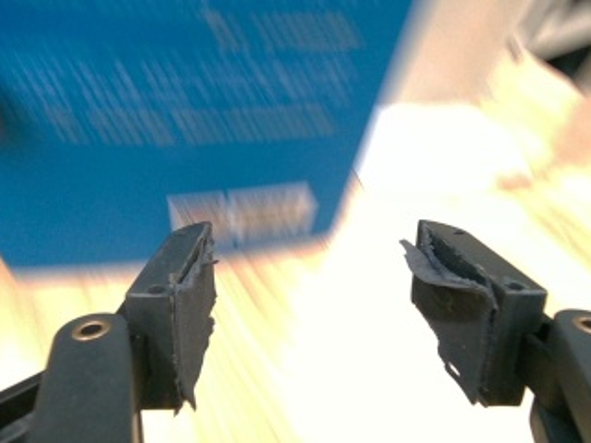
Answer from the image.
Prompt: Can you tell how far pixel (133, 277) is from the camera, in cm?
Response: About 20.3 centimeters from the camera.

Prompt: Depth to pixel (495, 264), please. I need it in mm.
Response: Roughly 80 millimeters.

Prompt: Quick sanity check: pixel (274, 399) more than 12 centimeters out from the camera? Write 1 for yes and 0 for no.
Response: 1

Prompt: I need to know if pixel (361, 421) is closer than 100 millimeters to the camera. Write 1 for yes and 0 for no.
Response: 0

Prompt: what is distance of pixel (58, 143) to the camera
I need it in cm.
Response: Its depth is about 14.2 centimeters.

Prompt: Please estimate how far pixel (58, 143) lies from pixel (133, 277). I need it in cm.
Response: Straight line: 8.4 centimeters.

